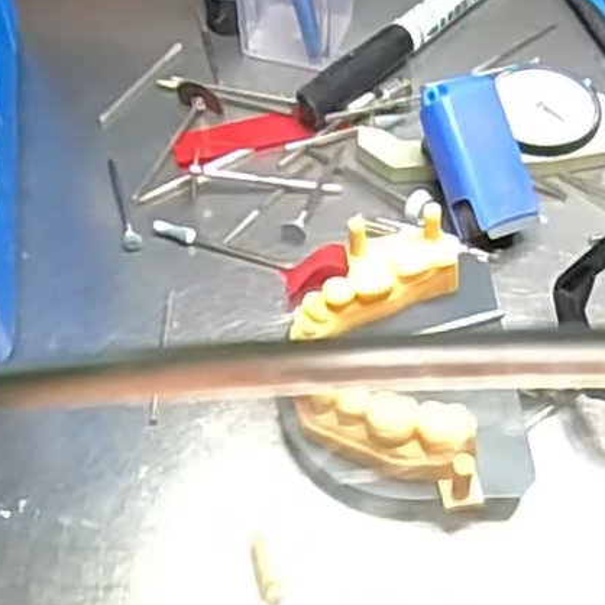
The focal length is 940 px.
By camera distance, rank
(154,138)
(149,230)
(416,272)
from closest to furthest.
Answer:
(416,272) < (149,230) < (154,138)

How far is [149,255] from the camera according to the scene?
280mm

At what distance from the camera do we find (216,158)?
303 millimetres

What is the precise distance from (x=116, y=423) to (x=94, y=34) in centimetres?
16.3

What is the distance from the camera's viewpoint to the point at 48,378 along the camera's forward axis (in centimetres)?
25.6

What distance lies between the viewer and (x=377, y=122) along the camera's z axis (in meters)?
0.31

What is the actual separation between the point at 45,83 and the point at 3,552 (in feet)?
0.55

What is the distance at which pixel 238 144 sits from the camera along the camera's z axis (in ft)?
1.01

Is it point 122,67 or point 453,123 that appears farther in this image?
point 122,67

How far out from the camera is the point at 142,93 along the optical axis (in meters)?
0.32

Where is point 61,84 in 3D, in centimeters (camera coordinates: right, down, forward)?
(-8.2, -7.4, 32.5)

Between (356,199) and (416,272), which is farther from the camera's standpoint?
(356,199)

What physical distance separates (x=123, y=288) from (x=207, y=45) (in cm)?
11.1

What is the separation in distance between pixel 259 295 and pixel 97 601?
0.309ft

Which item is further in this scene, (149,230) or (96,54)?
(96,54)

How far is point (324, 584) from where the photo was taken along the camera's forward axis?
0.22 meters

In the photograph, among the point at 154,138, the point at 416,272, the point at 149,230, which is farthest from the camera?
the point at 154,138

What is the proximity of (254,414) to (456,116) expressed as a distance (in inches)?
3.95

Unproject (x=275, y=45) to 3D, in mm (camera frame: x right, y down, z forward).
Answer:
(-9, -91, 338)

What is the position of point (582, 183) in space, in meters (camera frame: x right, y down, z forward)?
(0.088, -0.037, 0.294)

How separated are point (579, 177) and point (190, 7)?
0.518 feet

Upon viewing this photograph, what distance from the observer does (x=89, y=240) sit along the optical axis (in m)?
0.28

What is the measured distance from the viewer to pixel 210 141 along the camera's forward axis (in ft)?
1.01
